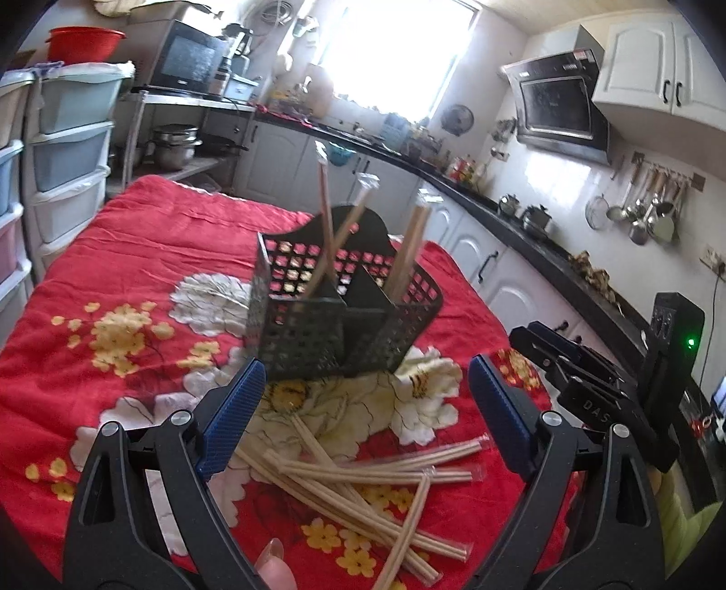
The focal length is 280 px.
Query: the black counter at <525, 251> vs the red flowered tablecloth at <136, 272>, which is further away
Use a full sentence.
Result: Of the black counter at <525, 251> and the red flowered tablecloth at <136, 272>, the camera is farther from the black counter.
Query: Is it the case that the point at <306, 209> lies farther from the camera than the point at <583, 218>? True or false?
Result: True
Query: Distance of the point at <315, 102> from the lens, in cm? No need to be exact. Use a full sentence.
Result: The depth at the point at <315, 102> is 194 centimeters.
Query: How distant is the black counter at <525, 251> from the red flowered tablecloth at <136, 272>, in cm? No need to be exact. Use a full sentence.
Result: Between the red flowered tablecloth at <136, 272> and the black counter at <525, 251>, the distance is 88 centimeters.
Query: From this vantage point, how far off is the point at <578, 403>, in cm? No need to be exact. Use a full sentence.
Result: Along the camera's viewing axis, the point at <578, 403> is 12 centimeters out.
Query: How far away from the viewer does the point at <586, 190> sit, in cm? No need to be exact. Use a full sentence.
Result: From the viewpoint of this photo, the point at <586, 190> is 102 centimeters away.
Query: Say how much deeper the point at <364, 50> sits than the point at <167, 232>. Report lengths in cm. No need to be exact. Use a full sentence.
Result: The difference in camera distance, the point at <364, 50> minus the point at <167, 232>, is 145 centimeters.
